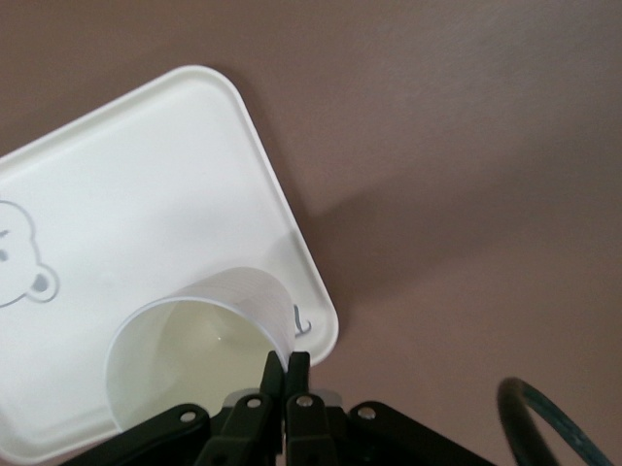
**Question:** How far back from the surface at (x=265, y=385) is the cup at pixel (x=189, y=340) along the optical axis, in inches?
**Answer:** Estimated 3.4 inches.

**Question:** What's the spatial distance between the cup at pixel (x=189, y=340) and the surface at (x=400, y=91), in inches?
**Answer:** Roughly 8.0 inches.

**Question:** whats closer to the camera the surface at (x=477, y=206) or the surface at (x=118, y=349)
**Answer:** It looks like the surface at (x=118, y=349) is nearer.

